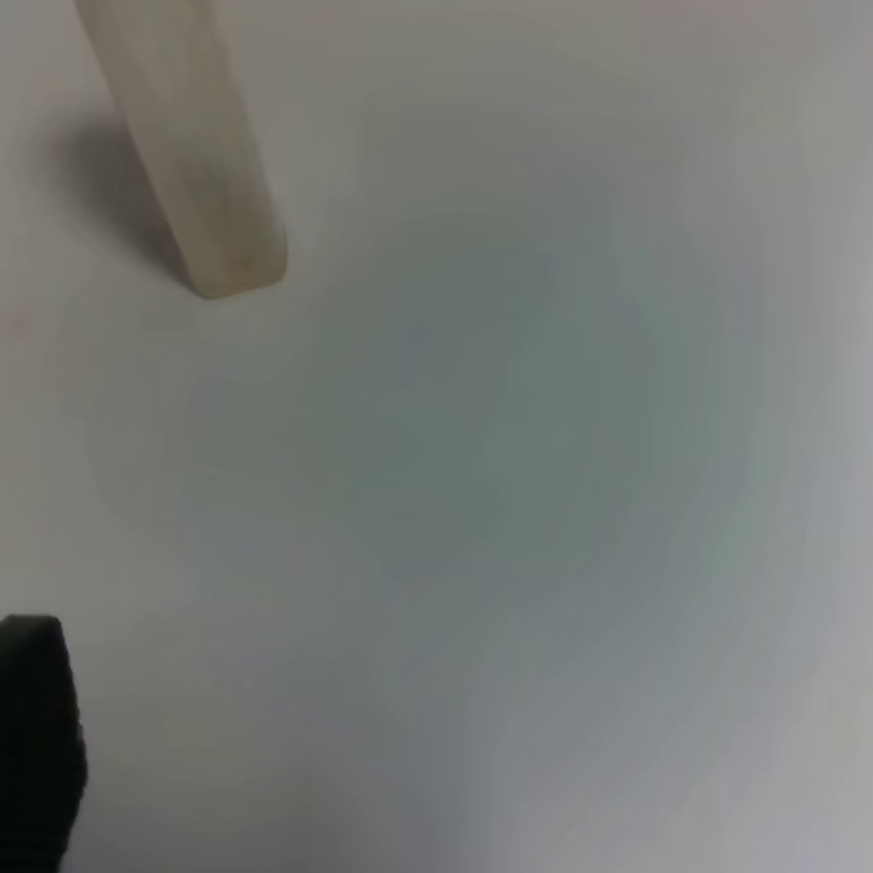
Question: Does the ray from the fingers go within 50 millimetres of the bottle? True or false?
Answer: false

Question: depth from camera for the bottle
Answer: 414 millimetres

